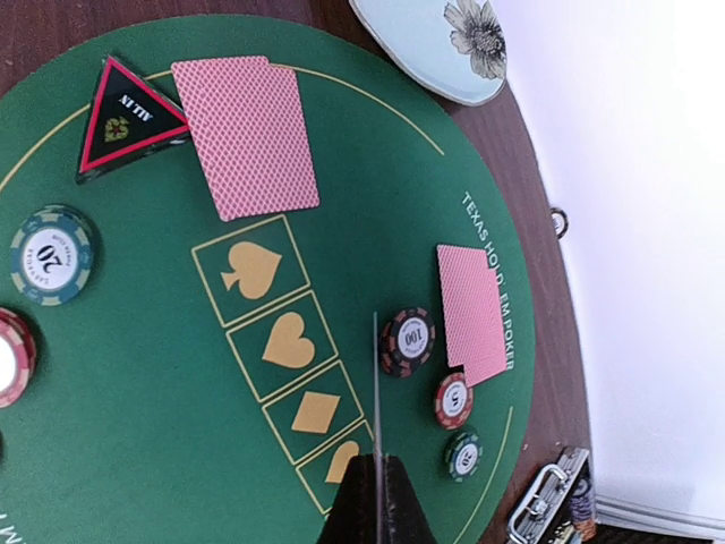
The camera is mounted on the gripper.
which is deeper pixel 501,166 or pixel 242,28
pixel 501,166
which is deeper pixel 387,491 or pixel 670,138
pixel 670,138
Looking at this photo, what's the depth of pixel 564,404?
about 41.2cm
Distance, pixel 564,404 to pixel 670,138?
about 32.9cm
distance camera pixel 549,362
about 38.4cm
